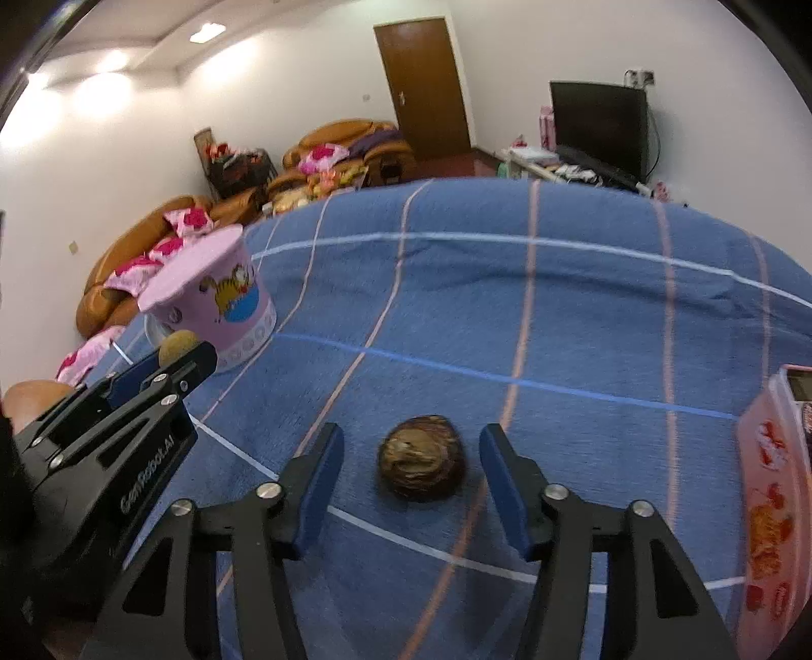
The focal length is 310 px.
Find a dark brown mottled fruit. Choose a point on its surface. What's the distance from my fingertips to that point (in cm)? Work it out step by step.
Where the fingertips would meet: pixel (411, 435), depth ≈ 12.9 cm
Dark brown mottled fruit: pixel (421, 459), depth ≈ 11.3 cm
Forward = object depth - fingertip depth = 11.3 - 12.9 = -1.6 cm
Right of the fingertips ≈ 0.4 cm
Down from the fingertips ≈ 0.5 cm
Straight-line distance = √(forward² + right² + down²) = √((-1.6)² + 0.4² + 0.5²) = 1.7 cm
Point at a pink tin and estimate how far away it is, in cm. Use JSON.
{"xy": [209, 292], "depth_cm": 17.3}
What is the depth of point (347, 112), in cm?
300.3
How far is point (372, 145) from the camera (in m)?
2.73
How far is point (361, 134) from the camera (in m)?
2.91
